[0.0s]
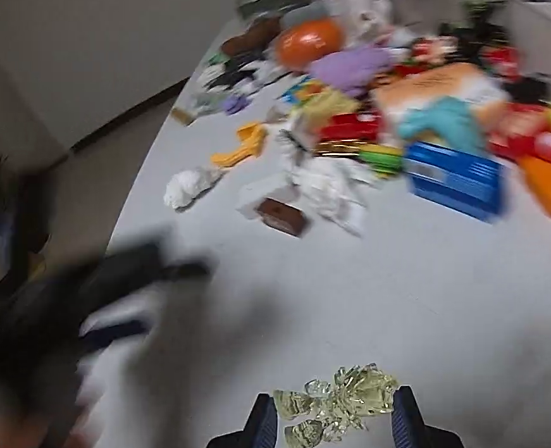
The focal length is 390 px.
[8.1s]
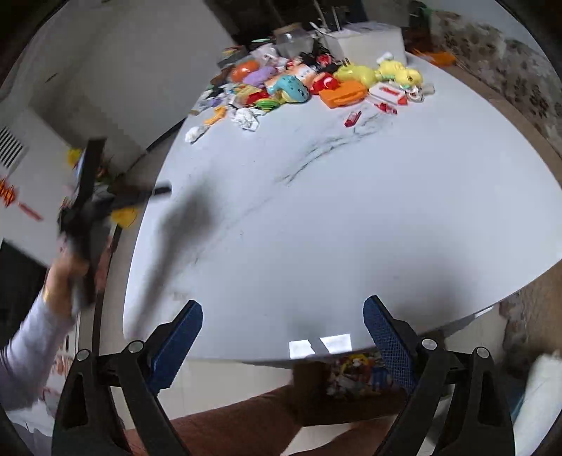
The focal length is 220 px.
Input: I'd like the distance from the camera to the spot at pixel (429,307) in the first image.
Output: 239 millimetres
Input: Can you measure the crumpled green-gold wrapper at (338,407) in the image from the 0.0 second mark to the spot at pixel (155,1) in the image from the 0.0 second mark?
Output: 3327 millimetres
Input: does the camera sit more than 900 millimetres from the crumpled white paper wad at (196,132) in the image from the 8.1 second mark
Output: No
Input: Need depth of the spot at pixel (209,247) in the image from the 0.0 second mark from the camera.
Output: 377 millimetres
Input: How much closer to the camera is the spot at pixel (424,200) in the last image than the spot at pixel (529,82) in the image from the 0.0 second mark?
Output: 134 millimetres
